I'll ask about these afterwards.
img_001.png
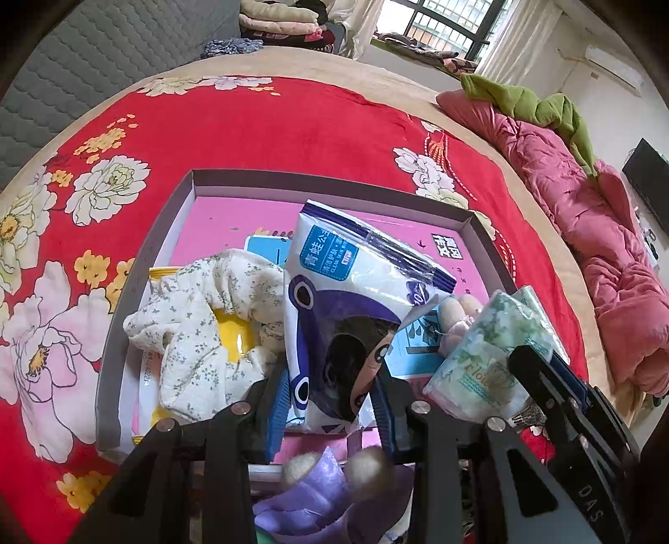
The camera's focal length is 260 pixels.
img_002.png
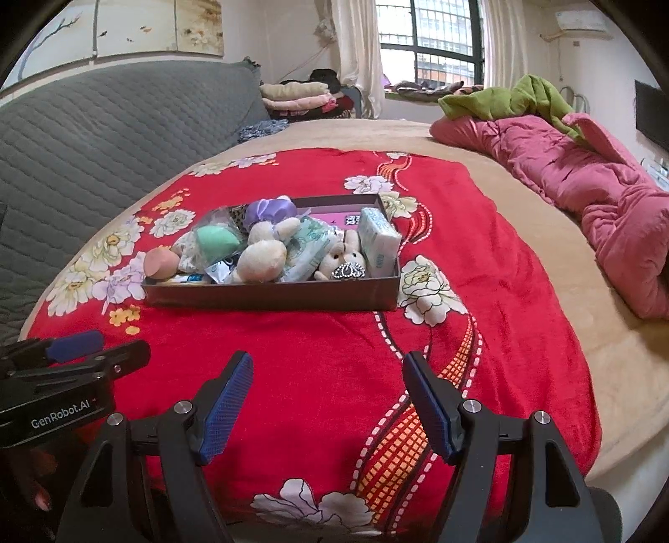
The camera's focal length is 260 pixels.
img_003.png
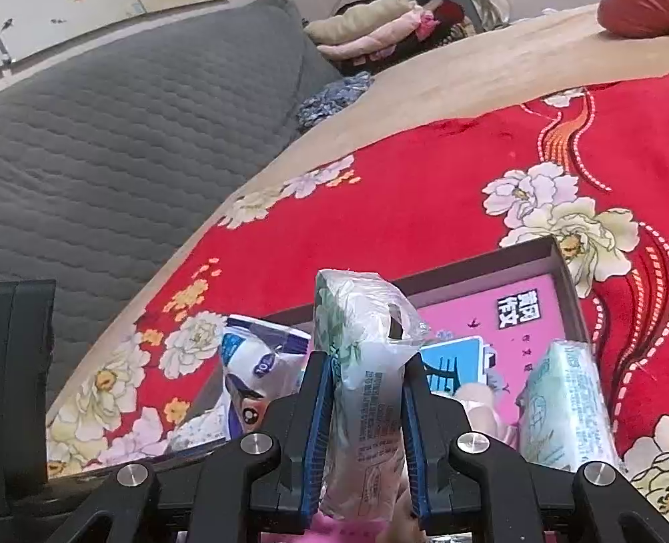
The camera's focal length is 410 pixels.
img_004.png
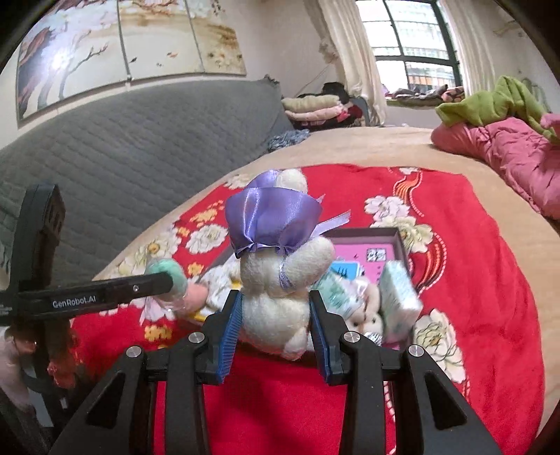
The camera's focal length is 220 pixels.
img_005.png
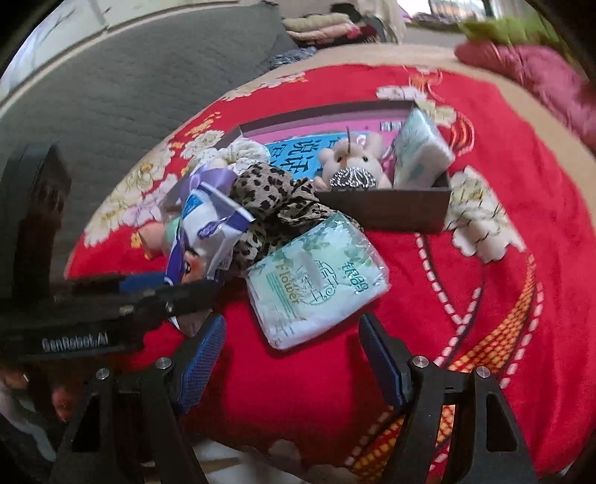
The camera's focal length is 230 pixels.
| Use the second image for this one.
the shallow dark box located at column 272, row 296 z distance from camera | 25 cm |
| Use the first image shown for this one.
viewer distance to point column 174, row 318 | 9 cm |
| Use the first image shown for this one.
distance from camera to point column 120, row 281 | 14 cm |
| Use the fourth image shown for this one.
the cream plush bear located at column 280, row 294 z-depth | 11 cm |
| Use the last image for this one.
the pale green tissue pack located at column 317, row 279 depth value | 12 cm |
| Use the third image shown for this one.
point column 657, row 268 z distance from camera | 22 cm |
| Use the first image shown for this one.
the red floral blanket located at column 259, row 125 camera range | 29 cm |
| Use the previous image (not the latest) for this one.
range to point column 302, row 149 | 111 cm |
